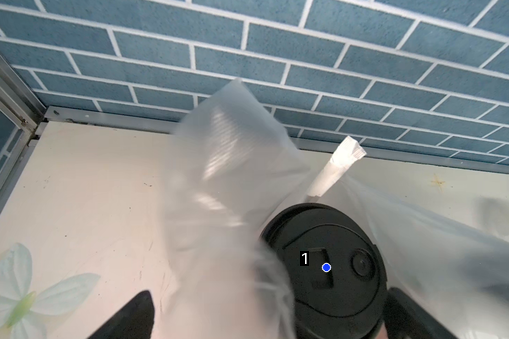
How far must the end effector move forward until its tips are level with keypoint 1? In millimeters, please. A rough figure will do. 37 millimetres
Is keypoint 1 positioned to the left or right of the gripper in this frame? right
